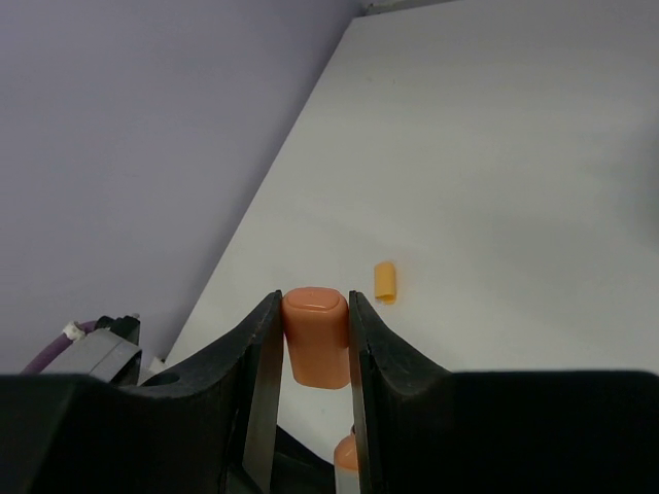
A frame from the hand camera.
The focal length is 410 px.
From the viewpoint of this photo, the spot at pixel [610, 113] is 0.373 meters away.
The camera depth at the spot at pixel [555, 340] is 0.329 meters.
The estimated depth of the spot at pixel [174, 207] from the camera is 0.642 meters.
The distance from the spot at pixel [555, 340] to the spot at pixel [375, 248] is 0.219 meters.
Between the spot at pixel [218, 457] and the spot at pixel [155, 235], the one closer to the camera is the spot at pixel [218, 457].
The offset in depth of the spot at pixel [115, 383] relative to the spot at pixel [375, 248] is -0.300 meters.
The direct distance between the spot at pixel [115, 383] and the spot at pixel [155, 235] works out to 0.488 meters.
